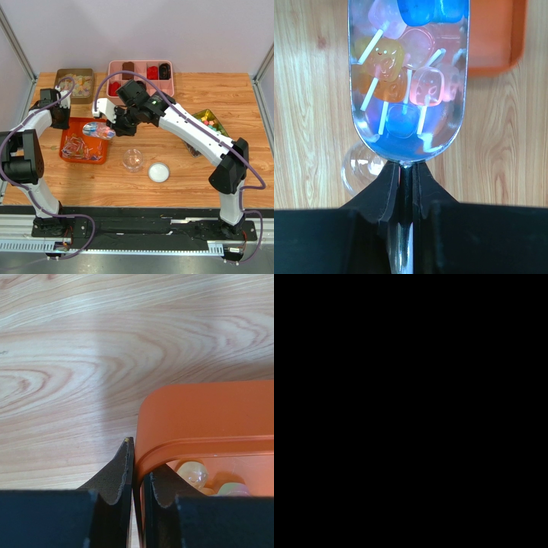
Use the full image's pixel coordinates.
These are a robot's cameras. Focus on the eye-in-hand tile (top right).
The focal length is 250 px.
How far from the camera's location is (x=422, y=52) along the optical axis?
10.8 centimetres

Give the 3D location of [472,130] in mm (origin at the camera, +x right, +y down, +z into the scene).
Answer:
(90, -10, 363)

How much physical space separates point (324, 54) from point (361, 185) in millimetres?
188

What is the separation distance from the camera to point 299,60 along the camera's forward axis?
1.052ft

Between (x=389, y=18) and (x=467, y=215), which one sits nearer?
(x=467, y=215)

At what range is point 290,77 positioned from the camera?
1.059 feet

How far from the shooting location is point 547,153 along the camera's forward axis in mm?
382

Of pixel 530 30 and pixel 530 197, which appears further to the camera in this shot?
pixel 530 197

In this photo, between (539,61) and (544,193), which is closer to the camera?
(539,61)

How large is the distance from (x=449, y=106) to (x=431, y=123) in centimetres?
1.1

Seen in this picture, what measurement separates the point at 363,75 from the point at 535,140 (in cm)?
34.2

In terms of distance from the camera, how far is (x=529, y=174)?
0.384 meters

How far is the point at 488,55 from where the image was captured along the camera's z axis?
33.6 cm

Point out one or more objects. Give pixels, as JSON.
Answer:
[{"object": "clear scoop", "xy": [433, 137]}]

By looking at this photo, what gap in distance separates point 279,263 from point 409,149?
0.088m

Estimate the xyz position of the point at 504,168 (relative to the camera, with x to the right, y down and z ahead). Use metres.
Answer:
(0.142, 0.049, 0.378)

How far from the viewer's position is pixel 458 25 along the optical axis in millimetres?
107

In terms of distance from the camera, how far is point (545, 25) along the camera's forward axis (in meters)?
0.350
